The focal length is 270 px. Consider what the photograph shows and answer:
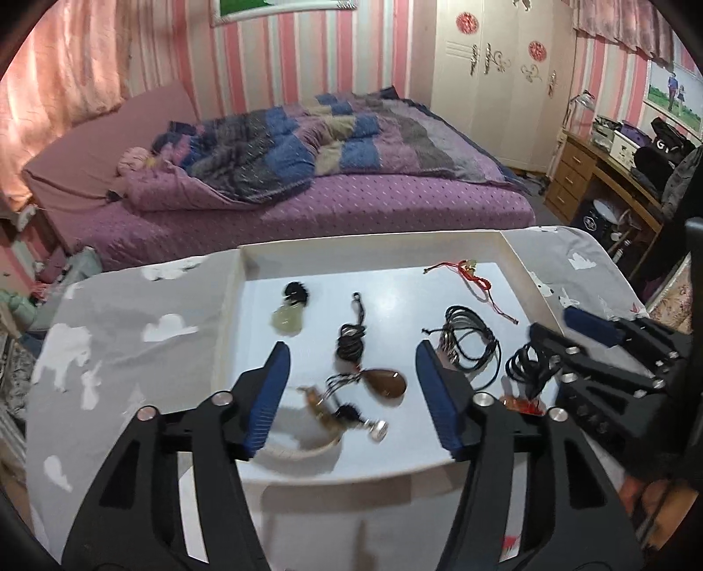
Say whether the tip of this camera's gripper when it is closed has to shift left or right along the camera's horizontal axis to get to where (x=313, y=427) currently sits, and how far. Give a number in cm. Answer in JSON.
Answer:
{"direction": "left", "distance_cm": 3.0}

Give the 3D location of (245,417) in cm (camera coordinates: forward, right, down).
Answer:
(7.1, -3.2, 4.1)

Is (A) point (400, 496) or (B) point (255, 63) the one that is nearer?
(A) point (400, 496)

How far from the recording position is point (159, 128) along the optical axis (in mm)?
1492

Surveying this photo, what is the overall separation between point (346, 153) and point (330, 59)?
1746 mm

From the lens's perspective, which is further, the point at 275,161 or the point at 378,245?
the point at 275,161

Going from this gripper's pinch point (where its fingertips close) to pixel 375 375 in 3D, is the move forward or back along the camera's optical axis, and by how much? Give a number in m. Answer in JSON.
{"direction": "forward", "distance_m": 0.087}

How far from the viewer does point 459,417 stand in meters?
0.071

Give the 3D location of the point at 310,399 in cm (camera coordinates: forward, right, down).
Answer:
(17.3, -2.8, 8.2)

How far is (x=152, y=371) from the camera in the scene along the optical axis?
0.696ft

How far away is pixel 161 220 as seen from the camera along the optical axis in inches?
34.34

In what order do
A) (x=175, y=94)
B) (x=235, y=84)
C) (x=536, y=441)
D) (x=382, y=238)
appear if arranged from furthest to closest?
(x=235, y=84), (x=175, y=94), (x=382, y=238), (x=536, y=441)

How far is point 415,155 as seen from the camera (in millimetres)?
1047

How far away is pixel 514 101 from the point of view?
1.735 m

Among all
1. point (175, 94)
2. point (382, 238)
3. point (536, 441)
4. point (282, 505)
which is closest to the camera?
point (536, 441)

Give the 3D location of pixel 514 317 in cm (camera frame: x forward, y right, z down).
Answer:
(26.7, 18.5, 4.2)

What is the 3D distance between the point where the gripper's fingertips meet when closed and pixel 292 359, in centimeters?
12.3

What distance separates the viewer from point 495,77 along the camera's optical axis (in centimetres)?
159.0

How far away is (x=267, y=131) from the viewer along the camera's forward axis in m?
1.295

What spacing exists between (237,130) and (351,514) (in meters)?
1.743

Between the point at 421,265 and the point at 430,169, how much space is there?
837 mm

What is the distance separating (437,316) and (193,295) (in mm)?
273

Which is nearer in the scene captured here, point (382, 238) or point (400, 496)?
point (400, 496)

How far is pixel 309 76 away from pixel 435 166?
75.48 inches

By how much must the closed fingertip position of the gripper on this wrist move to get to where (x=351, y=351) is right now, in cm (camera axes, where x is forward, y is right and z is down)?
(10.3, 0.0, 2.8)

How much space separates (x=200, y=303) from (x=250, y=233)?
696 mm

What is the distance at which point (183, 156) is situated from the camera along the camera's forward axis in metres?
1.064
